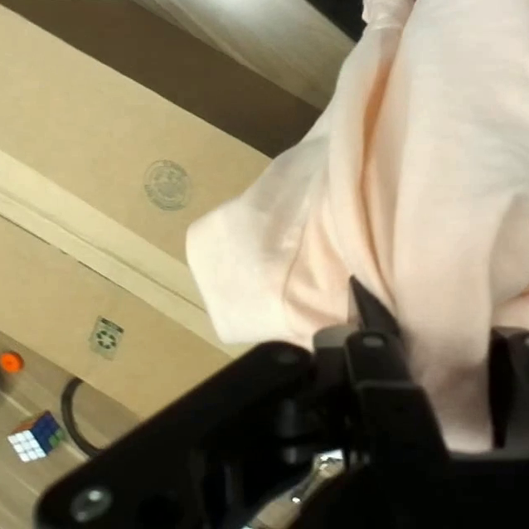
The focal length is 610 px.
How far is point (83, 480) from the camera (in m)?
0.09
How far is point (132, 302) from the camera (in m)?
0.66
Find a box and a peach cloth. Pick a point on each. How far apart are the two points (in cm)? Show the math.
Box: at (127, 128), depth ≈ 59.1 cm
Peach cloth: at (433, 198), depth ≈ 16.0 cm
Difference in the image plane ≈ 21.3 cm
Depth difference = 59.1 - 16.0 = 43.1 cm
Straight-line distance = sqrt(difference in the image plane^2 + depth difference^2) = sqrt(21.3^2 + 43.1^2) = 48.1 cm
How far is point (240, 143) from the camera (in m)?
0.56
